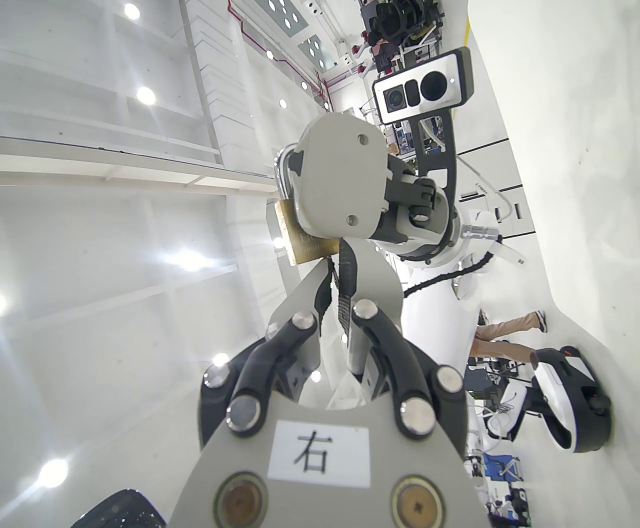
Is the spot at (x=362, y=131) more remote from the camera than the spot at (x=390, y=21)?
No
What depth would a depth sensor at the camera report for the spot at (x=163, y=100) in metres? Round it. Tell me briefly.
Looks like 3.7 m.
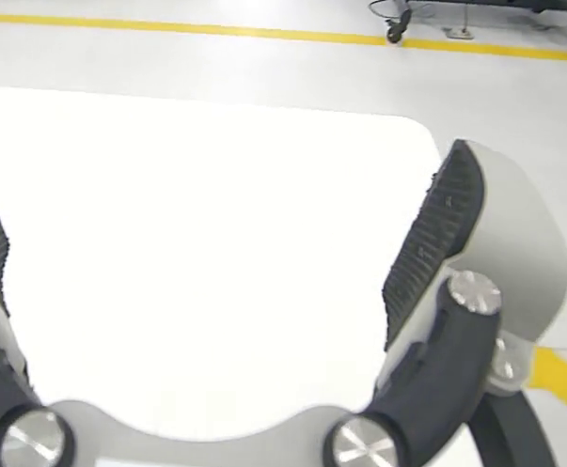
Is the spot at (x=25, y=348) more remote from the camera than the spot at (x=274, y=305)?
No
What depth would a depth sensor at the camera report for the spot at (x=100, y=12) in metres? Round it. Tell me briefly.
Looks like 2.0 m.
